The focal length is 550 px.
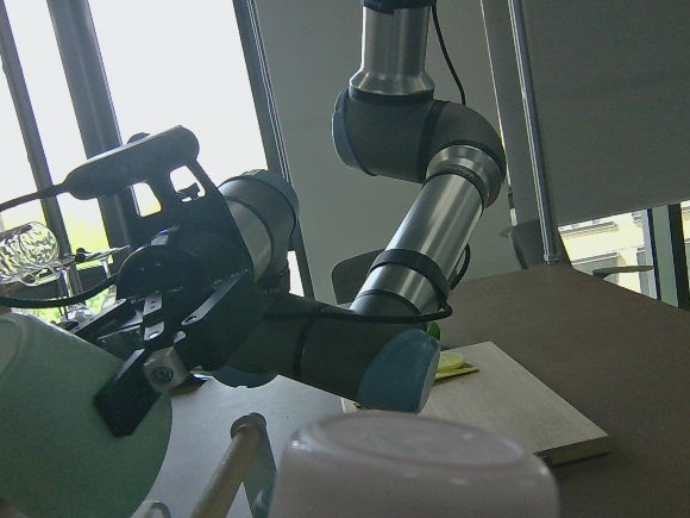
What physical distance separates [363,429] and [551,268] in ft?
3.710

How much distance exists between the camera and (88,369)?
0.884ft

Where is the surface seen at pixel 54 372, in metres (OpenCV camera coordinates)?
(-0.134, 0.052, 0.253)

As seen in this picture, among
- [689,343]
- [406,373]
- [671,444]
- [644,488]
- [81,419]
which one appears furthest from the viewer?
[689,343]

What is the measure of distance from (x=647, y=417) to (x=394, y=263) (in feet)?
1.002

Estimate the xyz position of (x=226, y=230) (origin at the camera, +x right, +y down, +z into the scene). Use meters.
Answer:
(-0.079, -0.019, 0.371)

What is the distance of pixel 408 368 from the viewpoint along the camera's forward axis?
0.399m

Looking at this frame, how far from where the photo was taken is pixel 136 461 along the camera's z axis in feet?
0.903

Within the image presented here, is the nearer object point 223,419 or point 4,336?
point 4,336

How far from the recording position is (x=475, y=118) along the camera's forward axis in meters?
0.643

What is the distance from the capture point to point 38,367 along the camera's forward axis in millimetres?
248

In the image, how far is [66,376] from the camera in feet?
0.842

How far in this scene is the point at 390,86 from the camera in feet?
2.200

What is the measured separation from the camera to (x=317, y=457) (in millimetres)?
241

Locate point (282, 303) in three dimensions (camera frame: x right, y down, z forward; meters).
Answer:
(-0.050, 0.035, 0.439)

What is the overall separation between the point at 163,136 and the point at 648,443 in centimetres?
49.0

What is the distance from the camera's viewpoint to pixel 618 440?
52.2 centimetres

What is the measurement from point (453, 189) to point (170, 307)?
342 mm

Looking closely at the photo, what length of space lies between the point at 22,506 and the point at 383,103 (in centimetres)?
56.0

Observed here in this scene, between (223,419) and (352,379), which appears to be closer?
(352,379)

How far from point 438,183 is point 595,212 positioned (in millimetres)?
2133

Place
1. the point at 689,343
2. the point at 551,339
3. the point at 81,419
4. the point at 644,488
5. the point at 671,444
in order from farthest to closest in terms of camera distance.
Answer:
1. the point at 551,339
2. the point at 689,343
3. the point at 671,444
4. the point at 644,488
5. the point at 81,419
